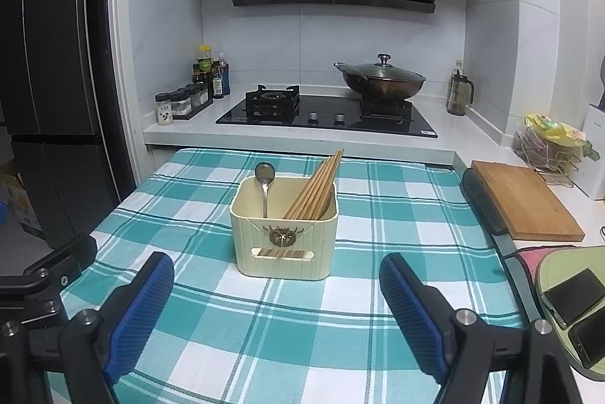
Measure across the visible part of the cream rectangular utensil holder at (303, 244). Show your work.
Physical size ≈ 15.3 cm
Opposite edges: (231, 223), (335, 230)
Size in pixels = √((335 - 231)² + (230 - 223)²) = 104 px
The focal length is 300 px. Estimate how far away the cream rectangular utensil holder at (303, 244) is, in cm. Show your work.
Depth = focal length × physical size / size in pixels = 300 × 15.3 / 104 = 44.1 cm
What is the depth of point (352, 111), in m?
1.103
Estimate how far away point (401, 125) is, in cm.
94.5
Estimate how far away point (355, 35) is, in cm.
121.5
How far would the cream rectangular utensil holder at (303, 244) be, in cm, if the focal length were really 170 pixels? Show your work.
Depth = focal length × physical size / size in pixels = 170 × 15.3 / 104 = 25.0 cm
